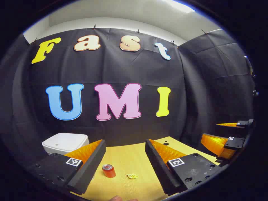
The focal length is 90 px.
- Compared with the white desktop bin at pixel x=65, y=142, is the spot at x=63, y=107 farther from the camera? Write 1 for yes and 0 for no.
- 1
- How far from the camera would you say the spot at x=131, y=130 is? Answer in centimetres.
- Roughly 73 centimetres
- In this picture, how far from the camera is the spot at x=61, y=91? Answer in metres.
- Roughly 0.52 metres
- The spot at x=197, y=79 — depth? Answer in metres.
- Roughly 0.75 metres
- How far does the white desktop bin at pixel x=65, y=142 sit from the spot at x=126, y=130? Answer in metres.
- Roughly 0.51 metres
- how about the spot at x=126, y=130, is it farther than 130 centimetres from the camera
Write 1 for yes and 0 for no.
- 0
